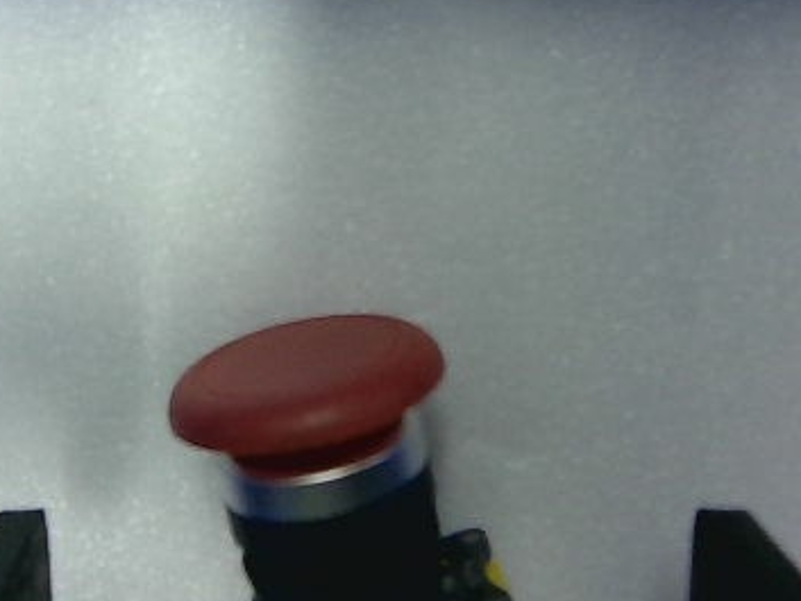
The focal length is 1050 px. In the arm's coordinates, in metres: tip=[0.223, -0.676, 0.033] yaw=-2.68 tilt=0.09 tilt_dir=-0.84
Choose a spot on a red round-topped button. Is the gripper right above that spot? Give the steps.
Red round-topped button: pixel (316, 393)
Where the gripper would land: (380, 531)
Gap right in the picture ≈ -0.009 m
Gap up in the picture ≈ 0.025 m
Picture right, in the arm's axes = (cos(yaw), sin(yaw)) = (cos(-2.68), sin(-2.68)) = (-0.895, -0.445)
Picture up, in the arm's axes = (-sin(yaw), cos(yaw)) = (0.445, -0.895)
Move = gap right × picture right + gap up × picture up = -0.009 × (-0.895, -0.445) + 0.025 × (0.445, -0.895) = (0.019, -0.018) m
Target = tip + move = (0.223, -0.676) + (0.019, -0.018) = (0.242, -0.694) m
Distance to move = √(0.019² + (-0.018)²) = 0.026 m
Lined up (within 0.02 m)? 0.026 ≥ 0.02, so no
